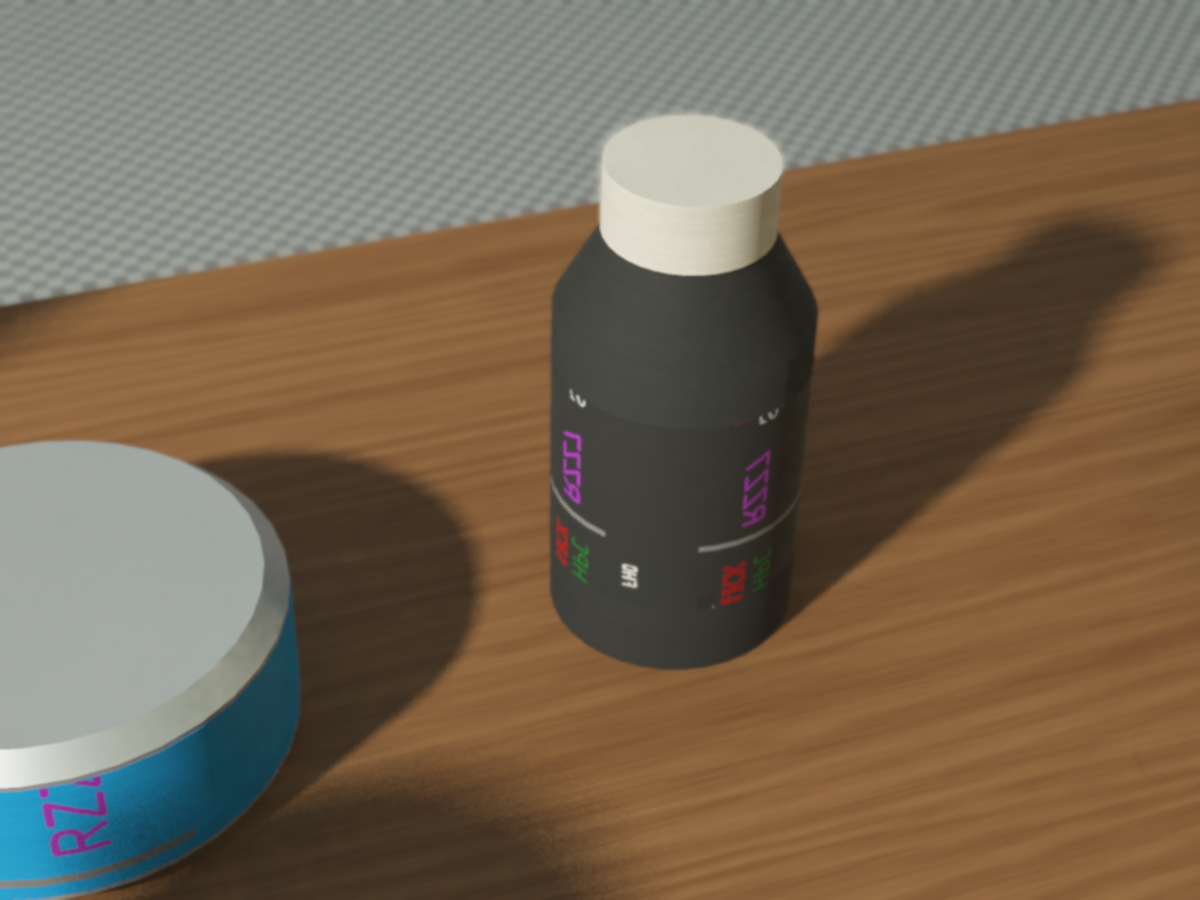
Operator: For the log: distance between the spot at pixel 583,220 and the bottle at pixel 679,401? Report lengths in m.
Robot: 0.167 m
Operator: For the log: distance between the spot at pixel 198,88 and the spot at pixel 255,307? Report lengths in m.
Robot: 1.862 m
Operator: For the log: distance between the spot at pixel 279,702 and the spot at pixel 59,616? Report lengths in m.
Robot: 0.039 m
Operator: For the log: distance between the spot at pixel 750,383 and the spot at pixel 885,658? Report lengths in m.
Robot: 0.071 m
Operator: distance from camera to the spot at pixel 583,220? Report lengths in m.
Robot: 0.509 m
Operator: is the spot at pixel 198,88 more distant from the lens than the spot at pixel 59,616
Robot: Yep
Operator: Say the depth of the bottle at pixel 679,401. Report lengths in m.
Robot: 0.350 m
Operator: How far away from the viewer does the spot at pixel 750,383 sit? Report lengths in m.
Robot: 0.350 m
